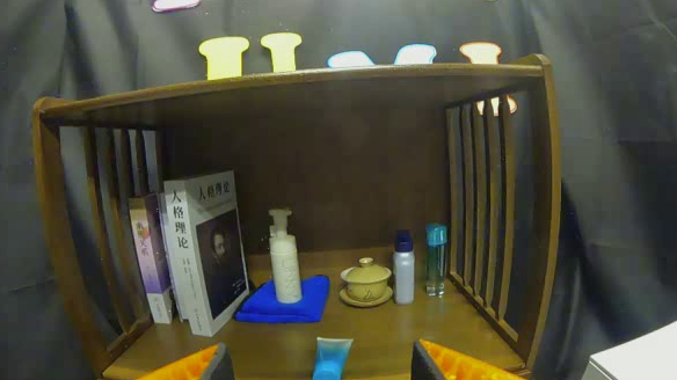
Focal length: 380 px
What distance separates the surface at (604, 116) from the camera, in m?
0.916 m
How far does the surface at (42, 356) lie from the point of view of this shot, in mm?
685 mm
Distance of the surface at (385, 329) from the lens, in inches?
19.8 in
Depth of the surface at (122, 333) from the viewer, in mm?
444 mm
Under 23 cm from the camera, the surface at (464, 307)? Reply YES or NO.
NO
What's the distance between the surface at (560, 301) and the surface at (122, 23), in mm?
1754 mm
